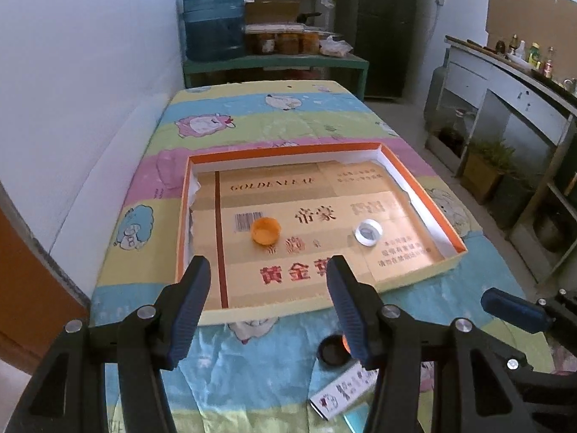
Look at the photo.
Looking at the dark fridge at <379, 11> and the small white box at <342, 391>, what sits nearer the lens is the small white box.
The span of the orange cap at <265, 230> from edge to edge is 32 millimetres.
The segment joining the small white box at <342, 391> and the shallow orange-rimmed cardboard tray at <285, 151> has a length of 308 millimetres.
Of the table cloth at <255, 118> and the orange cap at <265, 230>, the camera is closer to the orange cap.
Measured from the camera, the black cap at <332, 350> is 179 millimetres away.
